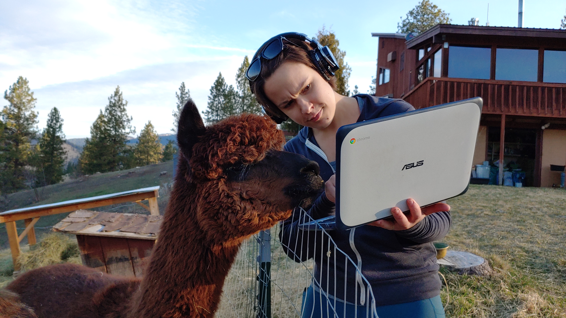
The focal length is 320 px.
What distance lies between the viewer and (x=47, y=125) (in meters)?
42.4

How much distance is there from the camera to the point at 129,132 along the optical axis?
4616 cm

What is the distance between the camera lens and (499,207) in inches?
350

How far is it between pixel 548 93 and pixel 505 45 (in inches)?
116

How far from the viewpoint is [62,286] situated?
2.48 metres

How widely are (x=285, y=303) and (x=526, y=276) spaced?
3.45 meters

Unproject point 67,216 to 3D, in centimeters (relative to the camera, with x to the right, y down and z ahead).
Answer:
(-373, 100, 554)

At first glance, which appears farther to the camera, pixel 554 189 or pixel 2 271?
pixel 554 189

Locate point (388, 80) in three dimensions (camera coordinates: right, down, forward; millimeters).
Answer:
(8273, -6137, 25141)

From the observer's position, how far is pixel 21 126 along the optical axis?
38281 millimetres

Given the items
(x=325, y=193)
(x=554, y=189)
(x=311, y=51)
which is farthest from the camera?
(x=554, y=189)

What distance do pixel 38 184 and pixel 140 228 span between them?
4569 cm

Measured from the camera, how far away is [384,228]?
143cm

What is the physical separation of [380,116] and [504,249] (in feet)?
17.8

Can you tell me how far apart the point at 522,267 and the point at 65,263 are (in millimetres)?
6030

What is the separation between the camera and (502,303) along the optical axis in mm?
3877

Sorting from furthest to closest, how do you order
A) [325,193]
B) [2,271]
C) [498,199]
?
[498,199] → [2,271] → [325,193]

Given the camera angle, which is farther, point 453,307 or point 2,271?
point 2,271

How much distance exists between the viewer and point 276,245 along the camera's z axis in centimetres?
748

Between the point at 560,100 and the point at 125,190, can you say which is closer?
the point at 560,100

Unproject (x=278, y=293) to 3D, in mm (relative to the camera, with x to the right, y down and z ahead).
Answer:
(-78, 2151, 5133)

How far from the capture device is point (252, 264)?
2658 mm

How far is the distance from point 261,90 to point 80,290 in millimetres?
2063
